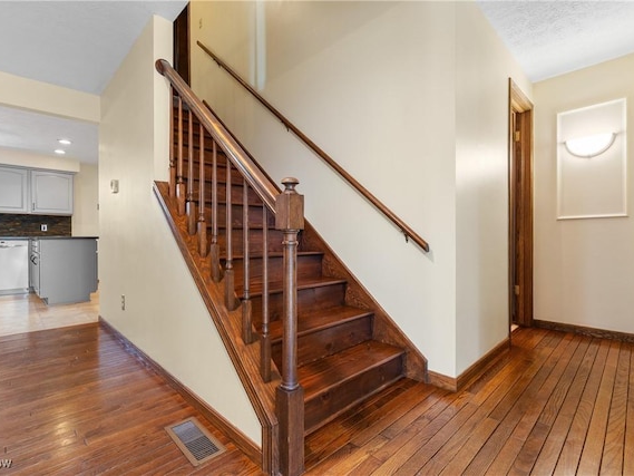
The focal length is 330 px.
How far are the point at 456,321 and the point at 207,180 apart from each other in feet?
6.81

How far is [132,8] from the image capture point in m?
2.14

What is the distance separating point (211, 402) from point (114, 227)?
200cm

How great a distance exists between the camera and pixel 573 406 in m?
1.82

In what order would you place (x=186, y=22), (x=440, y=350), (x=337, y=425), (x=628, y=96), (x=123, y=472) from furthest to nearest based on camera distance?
(x=186, y=22) > (x=628, y=96) > (x=440, y=350) > (x=337, y=425) > (x=123, y=472)

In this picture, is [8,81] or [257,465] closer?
[257,465]

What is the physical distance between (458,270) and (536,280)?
1.95m

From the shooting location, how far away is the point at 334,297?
234 centimetres

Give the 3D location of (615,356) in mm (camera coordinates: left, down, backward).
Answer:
(-2253, 893, -2577)

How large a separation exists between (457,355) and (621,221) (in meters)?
2.16

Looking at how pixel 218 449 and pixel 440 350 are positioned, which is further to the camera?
pixel 440 350

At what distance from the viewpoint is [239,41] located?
11.3 ft

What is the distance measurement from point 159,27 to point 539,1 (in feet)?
8.24

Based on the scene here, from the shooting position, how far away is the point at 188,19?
13.9 ft

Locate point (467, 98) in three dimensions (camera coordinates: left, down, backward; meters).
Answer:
(-0.92, -0.86, -2.06)

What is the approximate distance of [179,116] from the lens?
205 centimetres

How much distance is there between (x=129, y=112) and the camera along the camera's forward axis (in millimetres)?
2550

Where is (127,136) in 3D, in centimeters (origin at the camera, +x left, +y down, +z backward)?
(150, -80, -257)

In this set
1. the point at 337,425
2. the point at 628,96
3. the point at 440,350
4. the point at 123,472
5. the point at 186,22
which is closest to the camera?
the point at 123,472

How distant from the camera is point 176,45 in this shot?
166 inches

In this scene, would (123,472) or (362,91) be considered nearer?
(123,472)

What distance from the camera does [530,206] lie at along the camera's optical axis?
11.0 feet

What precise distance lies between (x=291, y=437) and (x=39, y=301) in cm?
515
